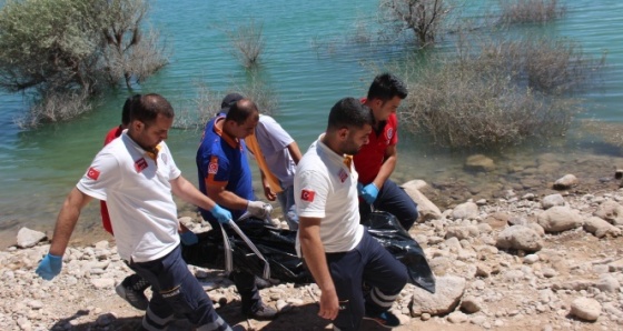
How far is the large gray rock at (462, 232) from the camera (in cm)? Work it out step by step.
Edges: (445, 233), (479, 232)
Actual size ≈ 33.9 cm
Apparent size = sqrt((479 - 445)^2 + (233 - 232)^2) = 34 px
Focal length ≈ 640 px
Distance = focal length * actual size / apparent size = 640 * 33.9 / 34 = 638.1 cm
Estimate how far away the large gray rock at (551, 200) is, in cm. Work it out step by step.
Edges: (540, 203), (564, 198)
Actual size ≈ 27.5 cm
Apparent size = sqrt((564 - 540)^2 + (203 - 198)^2) = 25 px
Distance = focal length * actual size / apparent size = 640 * 27.5 / 25 = 704.0 cm
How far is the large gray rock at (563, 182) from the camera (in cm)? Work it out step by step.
Edges: (555, 189), (576, 176)
Actual size ≈ 32.0 cm
Apparent size = sqrt((576 - 555)^2 + (189 - 176)^2) = 25 px
Distance = focal length * actual size / apparent size = 640 * 32.0 / 25 = 819.2 cm
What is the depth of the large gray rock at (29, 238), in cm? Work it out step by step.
Edges: (16, 237), (46, 237)
Actual size ≈ 36.8 cm
Apparent size = 46 - 16 = 30 px
Distance = focal length * actual size / apparent size = 640 * 36.8 / 30 = 785.1 cm
